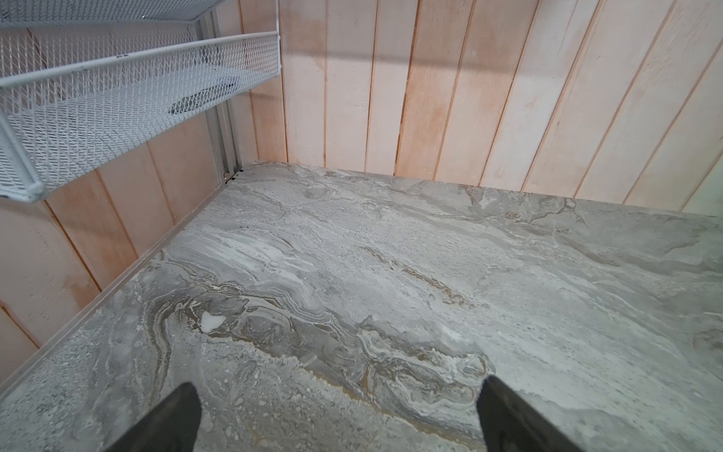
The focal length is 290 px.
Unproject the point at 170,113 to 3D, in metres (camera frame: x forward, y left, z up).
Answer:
(0.209, 0.148, 0.081)

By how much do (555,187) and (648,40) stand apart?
0.183m

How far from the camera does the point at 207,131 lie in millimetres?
434

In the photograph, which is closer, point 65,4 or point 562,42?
point 65,4

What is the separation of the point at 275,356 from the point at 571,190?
488mm

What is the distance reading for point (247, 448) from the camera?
16.6 cm

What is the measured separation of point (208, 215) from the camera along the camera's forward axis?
34.6cm

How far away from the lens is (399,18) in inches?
15.02

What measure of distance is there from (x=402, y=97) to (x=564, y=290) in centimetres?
30.4

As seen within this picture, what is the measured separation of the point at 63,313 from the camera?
25.9 centimetres

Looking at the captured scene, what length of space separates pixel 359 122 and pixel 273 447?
40.0 centimetres

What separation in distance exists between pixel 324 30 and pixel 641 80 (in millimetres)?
409

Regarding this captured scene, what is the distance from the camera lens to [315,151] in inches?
18.94

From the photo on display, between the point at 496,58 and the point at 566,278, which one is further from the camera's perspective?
the point at 496,58

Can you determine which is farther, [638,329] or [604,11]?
[604,11]

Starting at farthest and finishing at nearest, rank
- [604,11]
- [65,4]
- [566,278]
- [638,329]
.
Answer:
1. [604,11]
2. [566,278]
3. [638,329]
4. [65,4]

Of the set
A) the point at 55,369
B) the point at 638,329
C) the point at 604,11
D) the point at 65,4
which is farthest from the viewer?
the point at 604,11

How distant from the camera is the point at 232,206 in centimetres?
36.4

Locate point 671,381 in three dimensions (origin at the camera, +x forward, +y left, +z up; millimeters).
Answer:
(230, -228, -108)

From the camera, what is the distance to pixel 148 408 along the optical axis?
175 mm

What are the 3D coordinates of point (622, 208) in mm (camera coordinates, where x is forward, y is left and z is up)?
(431, -361, 22)

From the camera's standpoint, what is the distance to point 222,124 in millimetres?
448

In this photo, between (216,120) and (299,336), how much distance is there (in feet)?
1.203
